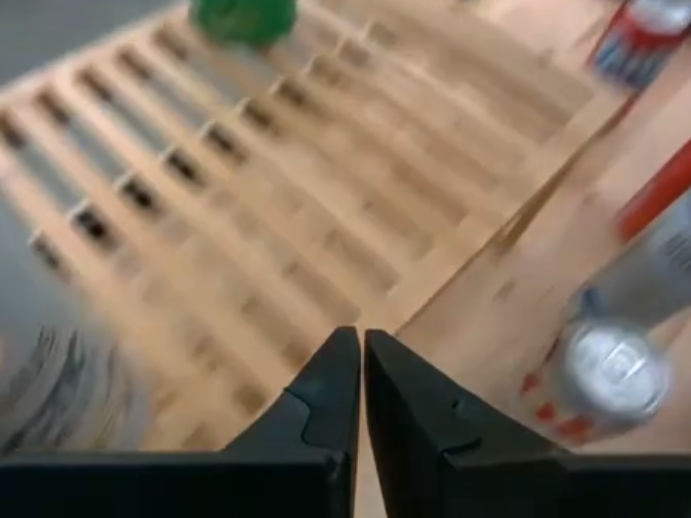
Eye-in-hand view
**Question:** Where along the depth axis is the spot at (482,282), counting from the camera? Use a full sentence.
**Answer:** The distance from the camera to the spot at (482,282) is 438 millimeters.

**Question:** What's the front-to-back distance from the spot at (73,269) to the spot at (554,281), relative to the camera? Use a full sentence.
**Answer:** Measured from the camera, the spot at (554,281) sits behind the spot at (73,269) by 226 millimeters.

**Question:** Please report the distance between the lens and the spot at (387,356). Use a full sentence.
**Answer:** The depth of the spot at (387,356) is 90 millimeters.

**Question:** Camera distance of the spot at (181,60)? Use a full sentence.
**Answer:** Looking through the camera, the spot at (181,60) is about 298 millimeters away.

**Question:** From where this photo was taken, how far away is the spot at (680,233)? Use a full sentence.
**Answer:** The distance between the lens and the spot at (680,233) is 303 millimeters.

